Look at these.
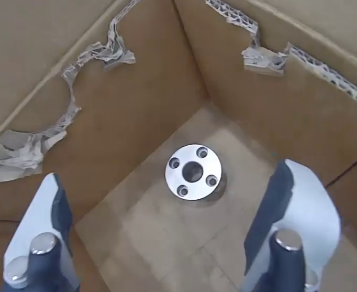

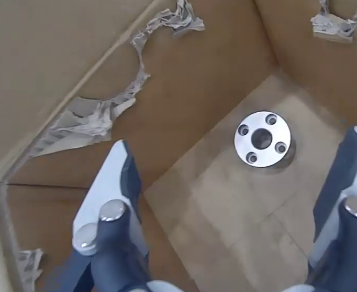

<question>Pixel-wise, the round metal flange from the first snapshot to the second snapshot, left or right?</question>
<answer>right</answer>
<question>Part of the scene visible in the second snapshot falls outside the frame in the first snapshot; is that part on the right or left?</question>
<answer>left</answer>
